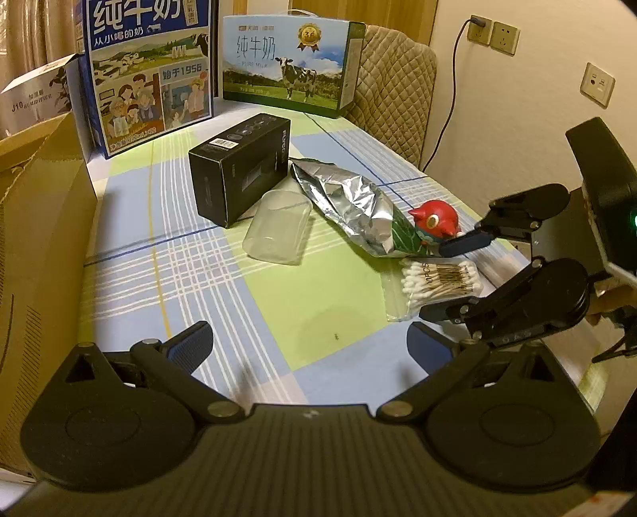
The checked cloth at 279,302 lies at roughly 241 mm from the camera.
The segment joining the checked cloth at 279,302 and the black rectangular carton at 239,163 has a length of 137 mm.
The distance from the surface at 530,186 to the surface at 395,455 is 891 mm.
